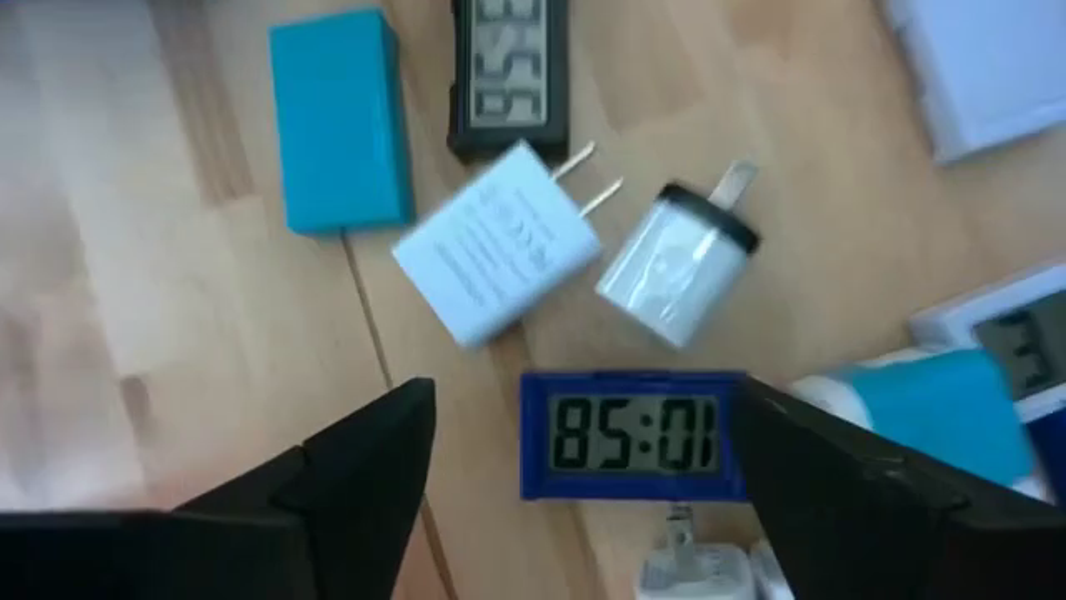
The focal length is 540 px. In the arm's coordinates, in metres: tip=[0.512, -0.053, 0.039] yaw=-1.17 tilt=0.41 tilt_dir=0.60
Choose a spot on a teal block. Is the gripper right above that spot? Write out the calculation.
Teal block: at (342, 120)
Where the gripper would land: (587, 384)
Error right in the image: about -0.069 m
Error up in the image: about 0.075 m
Image right, in the arm's axes = (cos(yaw), sin(yaw)) = (cos(-1.17), sin(-1.17)) = (0.390, -0.921)
Image up, in the arm's axes = (-sin(yaw), cos(yaw)) = (0.921, 0.390)
Move = error right * image right + error up * image up = -0.069 * (0.390, -0.921) + 0.075 * (0.921, 0.390) = (0.042, 0.093) m
Goal = tip + move = (0.512, -0.053) + (0.042, 0.093) = (0.554, 0.040) m
Length of the move = sqrt(0.042^2 + 0.093^2) = 0.102 m
Lined up (within 0.02 m)? 0.102 >= 0.02, so no
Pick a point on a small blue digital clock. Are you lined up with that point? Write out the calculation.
Small blue digital clock: at (632, 437)
Where the gripper would land: (587, 384)
Error right in the image: about 0.012 m
Error up in the image: about -0.014 m
Image right, in the arm's axes = (cos(yaw), sin(yaw)) = (cos(-1.17), sin(-1.17)) = (0.390, -0.921)
Image up, in the arm's axes = (-sin(yaw), cos(yaw)) = (0.921, 0.390)
Move = error right * image right + error up * image up = 0.012 * (0.390, -0.921) + (-0.014) * (0.921, 0.390) = (-0.008, -0.017) m
Goal = tip + move = (0.512, -0.053) + (-0.008, -0.017) = (0.504, -0.070) m
Length of the move = sqrt((-0.008)^2 + (-0.017)^2) = 0.019 m
Lined up (within 0.02 m)? 0.019 < 0.02, so yes
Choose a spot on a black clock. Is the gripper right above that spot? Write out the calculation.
Black clock: at (508, 75)
Where the gripper would land: (587, 384)
Error right in the image: about -0.022 m
Error up in the image: about 0.087 m
Image right, in the arm's axes = (cos(yaw), sin(yaw)) = (cos(-1.17), sin(-1.17)) = (0.390, -0.921)
Image up, in the arm's axes = (-sin(yaw), cos(yaw)) = (0.921, 0.390)
Move = error right * image right + error up * image up = -0.022 * (0.390, -0.921) + 0.087 * (0.921, 0.390) = (0.072, 0.054) m
Goal = tip + move = (0.512, -0.053) + (0.072, 0.054) = (0.584, 0.001) m
Length of the move = sqrt(0.072^2 + 0.054^2) = 0.090 m
Lined up (within 0.02 m)? 0.090 >= 0.02, so no
